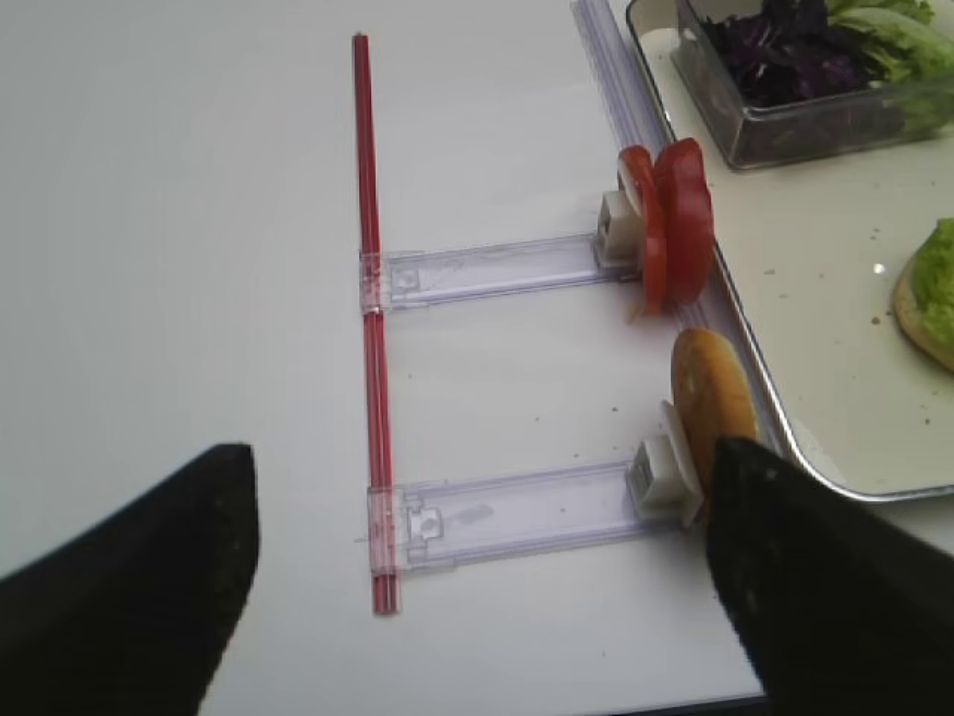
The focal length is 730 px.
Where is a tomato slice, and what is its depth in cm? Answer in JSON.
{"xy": [634, 170], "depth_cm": 36.8}
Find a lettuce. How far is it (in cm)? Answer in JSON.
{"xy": [932, 276], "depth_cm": 35.2}
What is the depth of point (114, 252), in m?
0.429
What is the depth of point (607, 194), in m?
0.377
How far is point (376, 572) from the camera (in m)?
0.320
